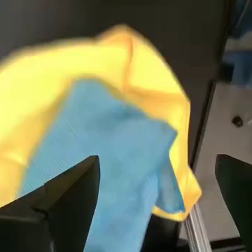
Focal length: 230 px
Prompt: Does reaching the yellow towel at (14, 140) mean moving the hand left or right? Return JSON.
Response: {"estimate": "left"}

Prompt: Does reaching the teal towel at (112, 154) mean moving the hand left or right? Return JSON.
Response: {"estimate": "left"}

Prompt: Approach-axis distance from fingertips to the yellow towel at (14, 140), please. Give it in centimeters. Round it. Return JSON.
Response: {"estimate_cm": 9}

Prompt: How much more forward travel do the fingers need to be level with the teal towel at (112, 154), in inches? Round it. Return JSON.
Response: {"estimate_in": 4}

